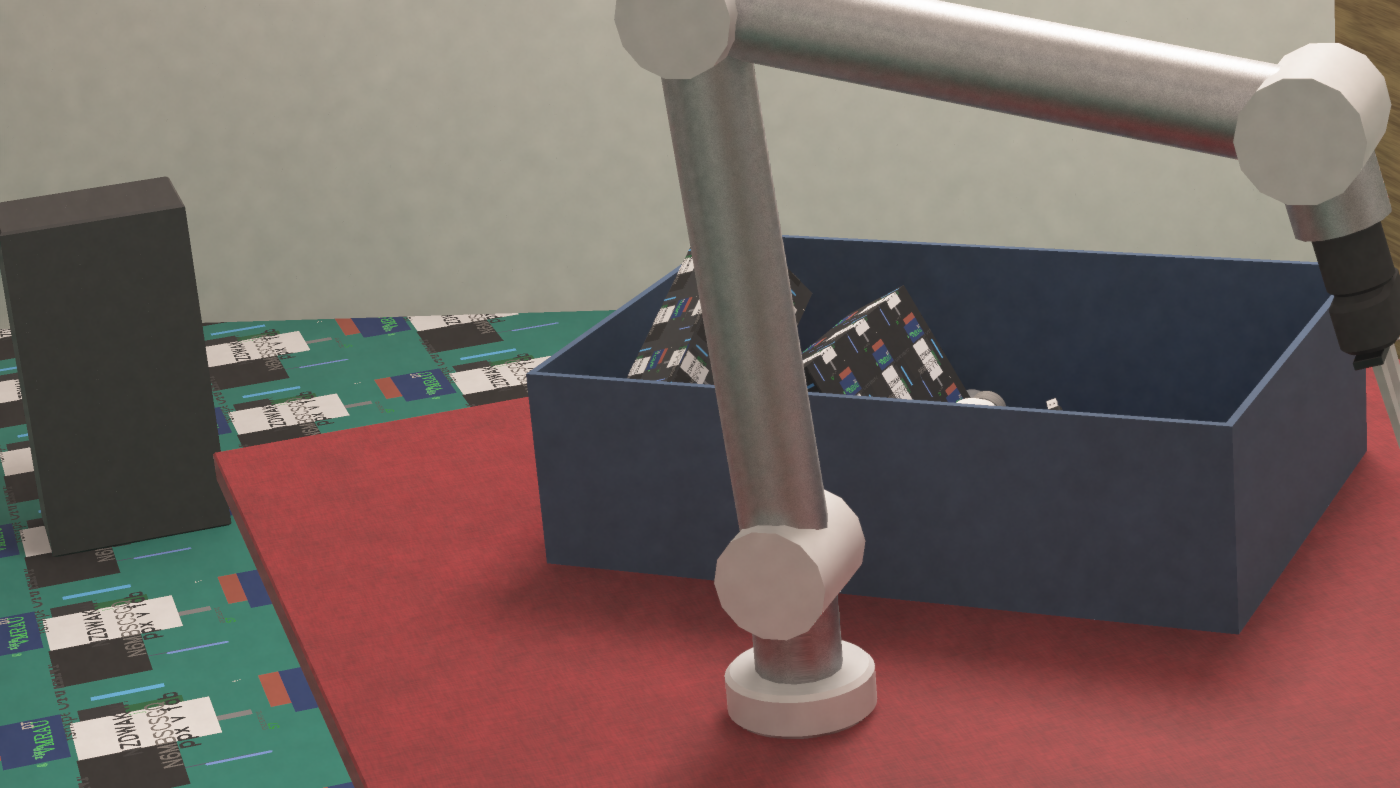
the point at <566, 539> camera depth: 2.7 metres
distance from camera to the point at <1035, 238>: 5.5 metres
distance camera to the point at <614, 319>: 2.7 metres
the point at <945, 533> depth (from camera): 2.5 metres
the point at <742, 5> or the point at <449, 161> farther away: the point at <449, 161>
